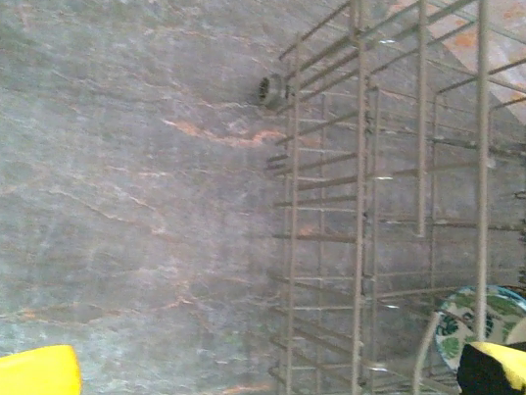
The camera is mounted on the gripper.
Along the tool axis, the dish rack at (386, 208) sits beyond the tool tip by 37.5cm.
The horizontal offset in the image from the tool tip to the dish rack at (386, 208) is 14.8cm to the right.
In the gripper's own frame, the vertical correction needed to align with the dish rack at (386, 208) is 12.3cm down.
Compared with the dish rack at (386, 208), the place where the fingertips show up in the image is lower.
